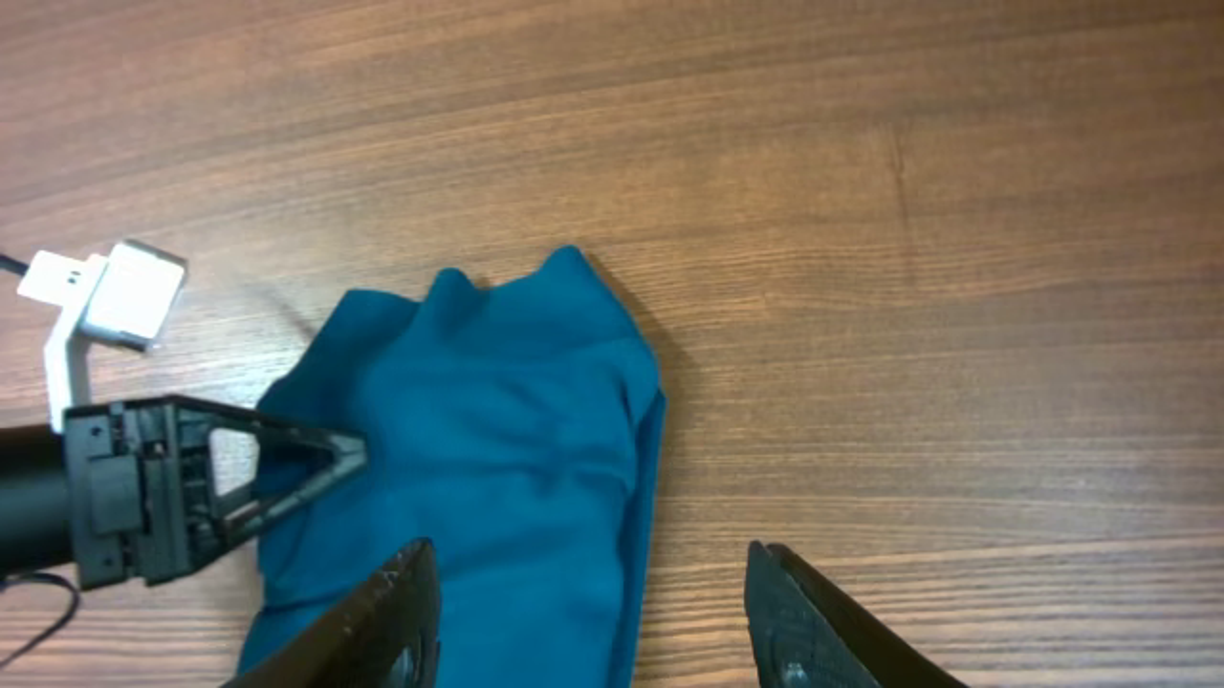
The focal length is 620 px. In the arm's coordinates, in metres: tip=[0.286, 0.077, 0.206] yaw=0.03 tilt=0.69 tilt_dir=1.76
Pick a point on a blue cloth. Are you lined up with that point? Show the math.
Blue cloth: at (490, 381)
Where the gripper would land if lowered straight down: (665, 522)
Error right in the image ≈ -0.087 m
Error up in the image ≈ 0.069 m
Image right, in the arm's axes = (cos(yaw), sin(yaw)) = (cos(0.03), sin(0.03)) = (1.000, 0.030)
Image up, in the arm's axes = (-sin(yaw), cos(yaw)) = (-0.030, 1.000)
Move = error right * image right + error up * image up = -0.087 * (1.000, 0.030) + 0.069 * (-0.030, 1.000) = (-0.089, 0.066) m
Target = tip + move = (0.286, 0.077) + (-0.089, 0.066) = (0.197, 0.143) m
Length of the move = sqrt((-0.089)^2 + 0.066^2) = 0.111 m
Lined up (within 0.02 m)? 0.111 >= 0.02, so no
